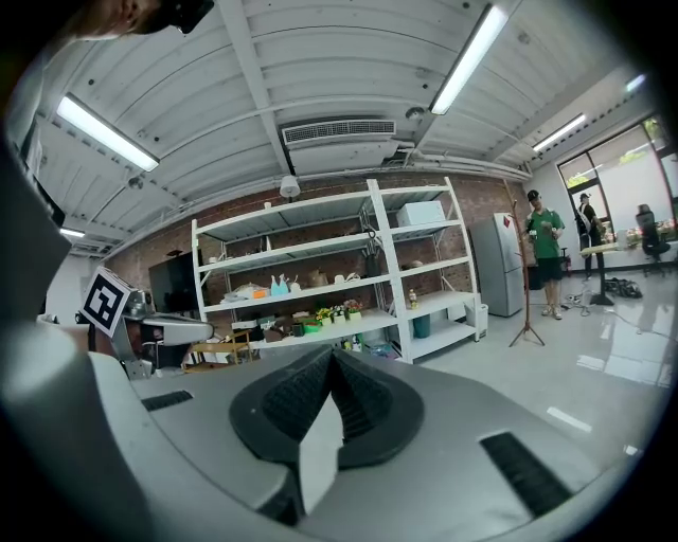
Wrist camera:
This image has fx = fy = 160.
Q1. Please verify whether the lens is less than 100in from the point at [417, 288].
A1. Yep.

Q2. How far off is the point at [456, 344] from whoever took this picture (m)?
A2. Around 1.571m.

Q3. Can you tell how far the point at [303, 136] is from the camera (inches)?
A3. Around 54.9in.

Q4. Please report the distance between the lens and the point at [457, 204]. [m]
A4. Around 1.488m.

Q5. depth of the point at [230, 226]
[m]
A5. Around 1.501m.

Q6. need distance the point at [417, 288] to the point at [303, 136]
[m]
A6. Around 2.374m.

